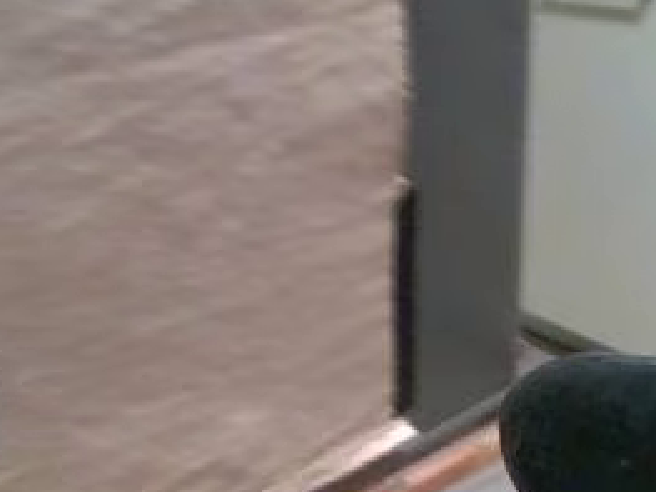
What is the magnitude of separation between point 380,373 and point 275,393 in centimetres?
6.3

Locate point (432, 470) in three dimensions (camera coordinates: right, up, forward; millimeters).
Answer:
(54, -117, 526)

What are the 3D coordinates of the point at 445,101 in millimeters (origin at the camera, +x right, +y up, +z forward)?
(52, 65, 463)

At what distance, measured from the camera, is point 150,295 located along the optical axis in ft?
1.270

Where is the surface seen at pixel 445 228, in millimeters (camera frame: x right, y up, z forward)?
(55, 8, 488)

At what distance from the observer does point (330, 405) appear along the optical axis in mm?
468

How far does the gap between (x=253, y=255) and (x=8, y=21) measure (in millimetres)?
140

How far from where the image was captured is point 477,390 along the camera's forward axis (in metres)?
0.545

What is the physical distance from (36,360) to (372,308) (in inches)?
6.56

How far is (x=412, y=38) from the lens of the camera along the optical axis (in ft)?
1.438

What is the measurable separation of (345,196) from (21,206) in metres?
0.147

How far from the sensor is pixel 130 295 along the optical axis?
0.381 metres

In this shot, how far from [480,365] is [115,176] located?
0.828 feet

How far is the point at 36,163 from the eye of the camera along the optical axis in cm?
34.3

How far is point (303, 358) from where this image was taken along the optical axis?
448 millimetres

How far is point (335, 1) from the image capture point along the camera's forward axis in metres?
0.405

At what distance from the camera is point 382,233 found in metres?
0.459
